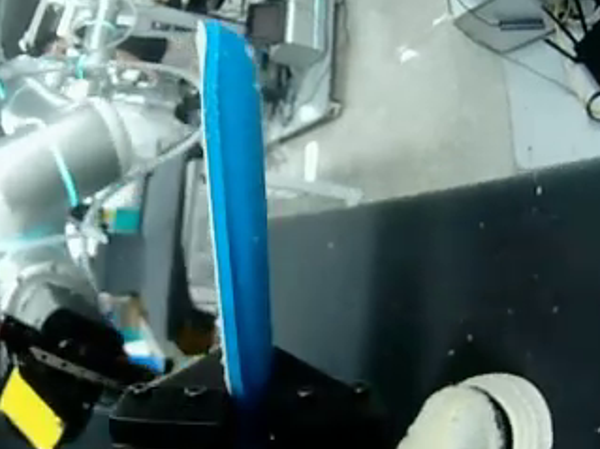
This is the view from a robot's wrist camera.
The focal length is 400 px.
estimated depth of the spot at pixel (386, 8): 152.9 cm
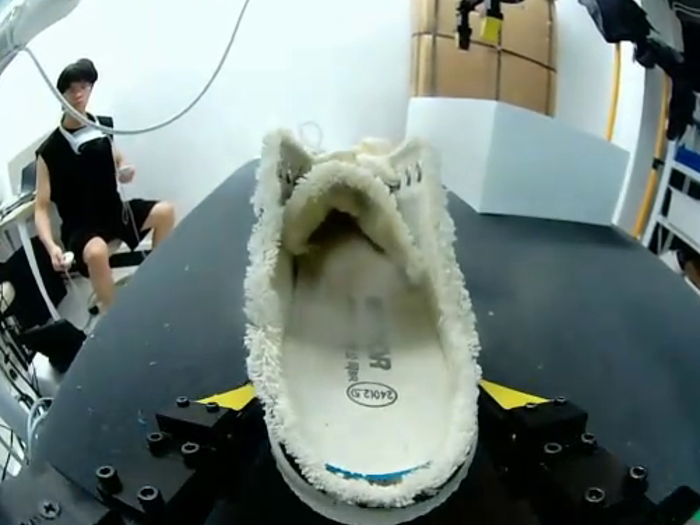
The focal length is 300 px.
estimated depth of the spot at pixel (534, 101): 115.3 cm
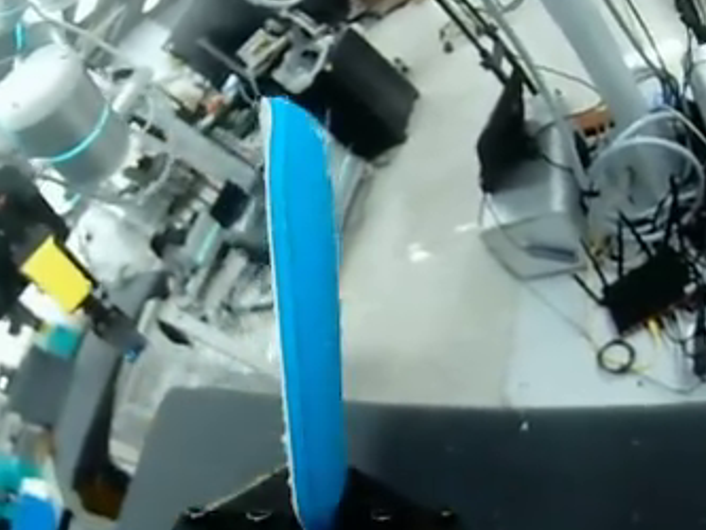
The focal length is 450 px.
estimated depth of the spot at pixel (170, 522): 43.1 cm
